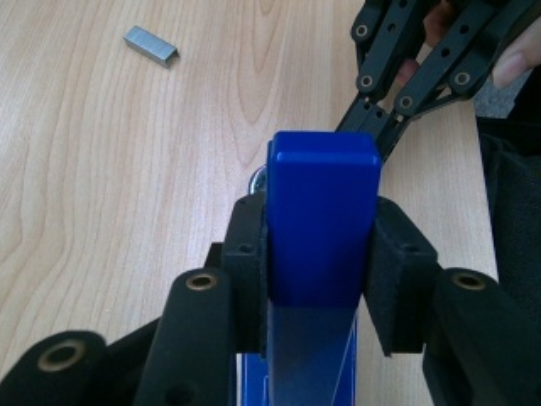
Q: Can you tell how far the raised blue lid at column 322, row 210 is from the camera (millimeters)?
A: 73 mm
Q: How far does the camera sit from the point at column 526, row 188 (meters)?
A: 0.257 m
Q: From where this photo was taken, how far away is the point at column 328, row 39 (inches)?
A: 9.5 in
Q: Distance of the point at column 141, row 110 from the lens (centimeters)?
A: 22.5 cm
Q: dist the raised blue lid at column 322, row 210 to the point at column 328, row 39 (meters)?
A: 0.203 m
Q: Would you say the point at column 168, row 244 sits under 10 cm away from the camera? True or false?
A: false
